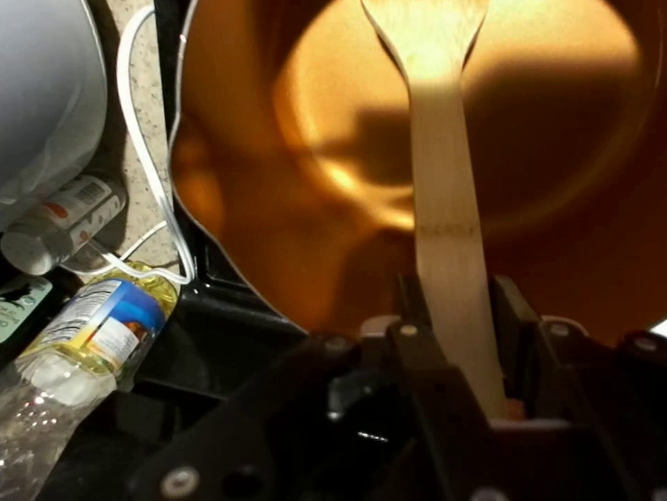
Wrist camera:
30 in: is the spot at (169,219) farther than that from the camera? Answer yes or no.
no
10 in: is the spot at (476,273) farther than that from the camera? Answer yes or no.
no
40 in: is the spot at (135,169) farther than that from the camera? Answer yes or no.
no
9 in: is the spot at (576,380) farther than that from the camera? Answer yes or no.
no
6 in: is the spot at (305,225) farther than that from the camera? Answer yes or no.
yes
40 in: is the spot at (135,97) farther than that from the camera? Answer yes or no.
no
